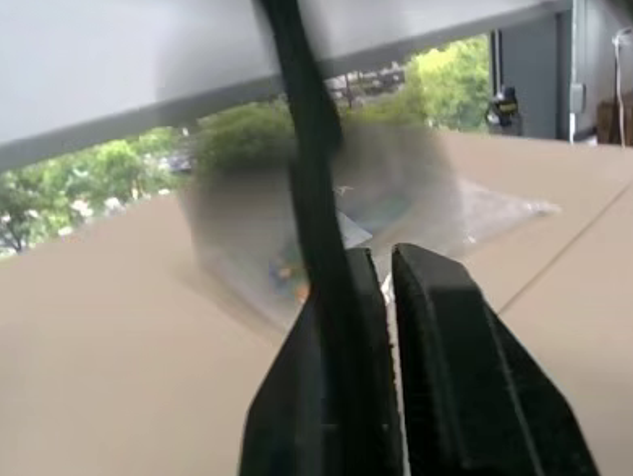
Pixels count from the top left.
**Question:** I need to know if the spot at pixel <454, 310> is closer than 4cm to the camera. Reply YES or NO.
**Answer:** NO

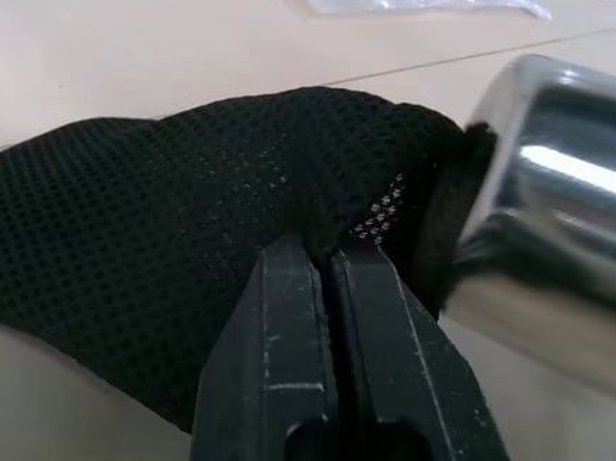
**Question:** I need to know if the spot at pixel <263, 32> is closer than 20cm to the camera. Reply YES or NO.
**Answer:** NO

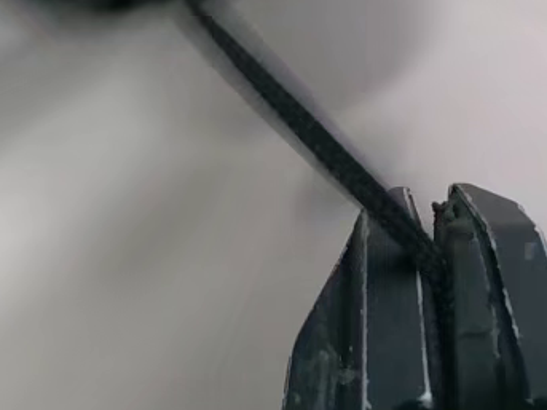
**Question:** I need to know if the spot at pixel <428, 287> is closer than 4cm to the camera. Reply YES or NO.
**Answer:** NO

